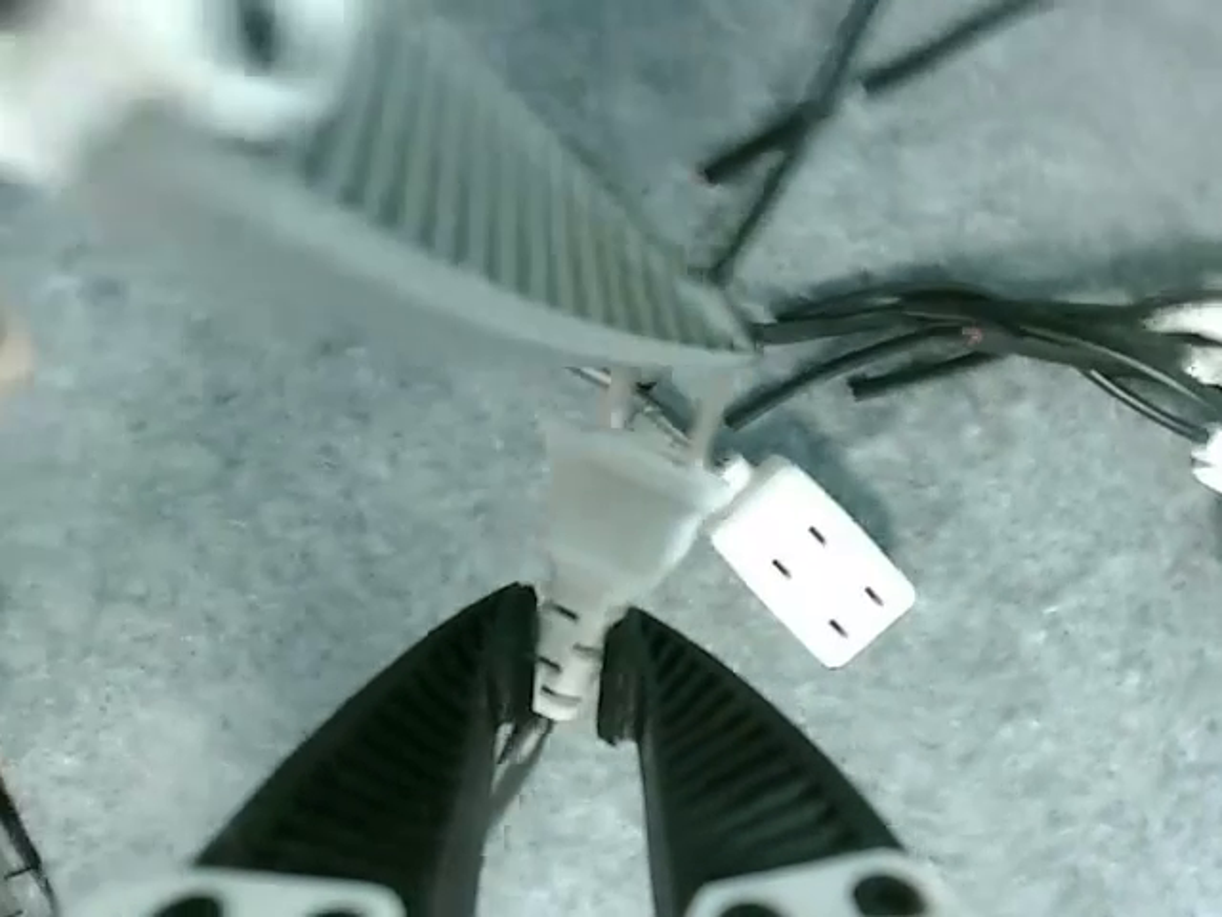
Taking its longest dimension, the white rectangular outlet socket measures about 0.05 m.
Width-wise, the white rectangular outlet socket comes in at 0.03 m.
